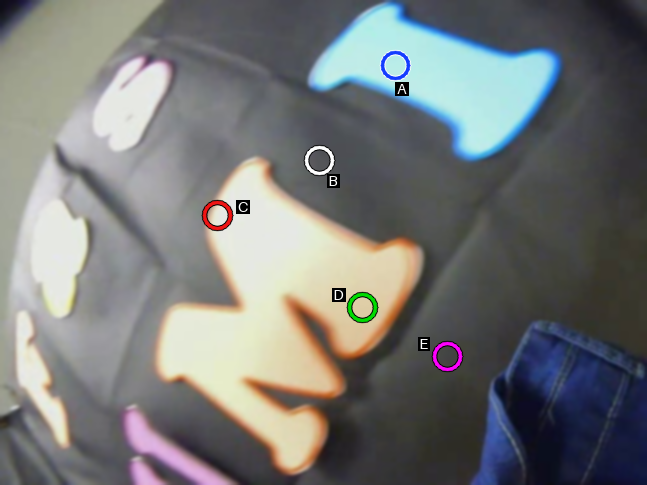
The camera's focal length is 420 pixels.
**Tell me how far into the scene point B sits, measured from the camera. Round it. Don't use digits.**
forty-eight centimetres

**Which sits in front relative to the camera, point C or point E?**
point E

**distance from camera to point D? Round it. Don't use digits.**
forty-seven centimetres

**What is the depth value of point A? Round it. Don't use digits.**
forty-five centimetres

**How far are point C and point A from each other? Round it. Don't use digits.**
thirty centimetres

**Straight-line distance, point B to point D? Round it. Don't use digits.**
twenty centimetres

